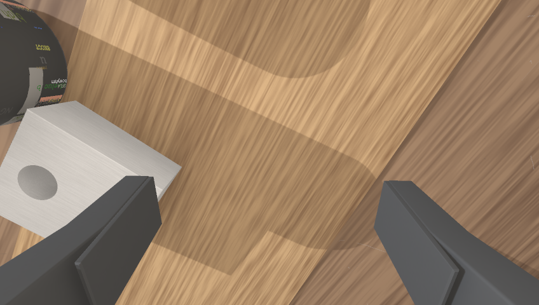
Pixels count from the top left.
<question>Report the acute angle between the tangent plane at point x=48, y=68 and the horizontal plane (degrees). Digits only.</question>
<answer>90</answer>
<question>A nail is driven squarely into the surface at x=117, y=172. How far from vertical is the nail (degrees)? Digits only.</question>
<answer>0</answer>
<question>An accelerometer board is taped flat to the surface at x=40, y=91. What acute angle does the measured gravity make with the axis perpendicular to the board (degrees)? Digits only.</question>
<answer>90</answer>
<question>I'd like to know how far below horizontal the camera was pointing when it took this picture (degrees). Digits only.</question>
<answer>72</answer>
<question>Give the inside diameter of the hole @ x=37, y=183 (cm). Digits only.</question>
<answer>2.2</answer>
